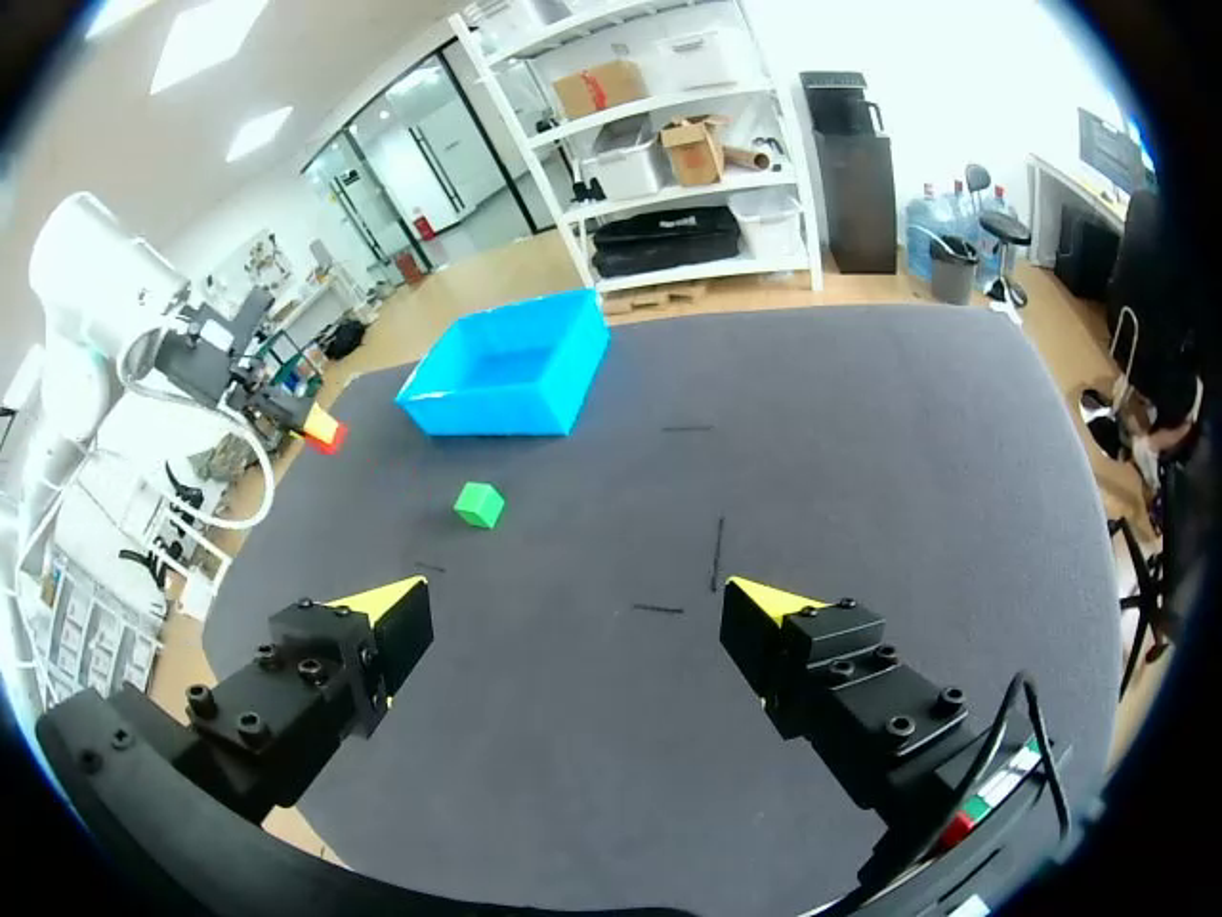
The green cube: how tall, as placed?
2.7 cm.
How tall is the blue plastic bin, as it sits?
7.3 cm.
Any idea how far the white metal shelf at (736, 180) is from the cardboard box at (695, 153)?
19.0 cm.
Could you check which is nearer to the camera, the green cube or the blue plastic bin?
The green cube.
